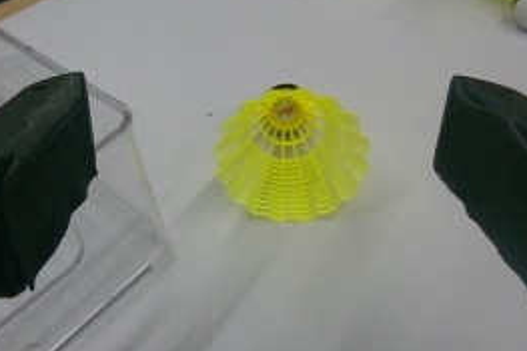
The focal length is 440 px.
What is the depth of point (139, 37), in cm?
36.2
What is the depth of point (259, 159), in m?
0.21
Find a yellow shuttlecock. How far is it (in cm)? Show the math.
Pixel: (293, 145)
Edges: (271, 218), (312, 94)
Size in pixels = √((312 − 271)² + (218 − 94)²) = 131 px
Actual size ≈ 6.2 cm
Depth = focal length × actual size ÷ size in pixels = 440 × 6.2 ÷ 131 = 20.8 cm
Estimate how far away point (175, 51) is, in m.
0.34
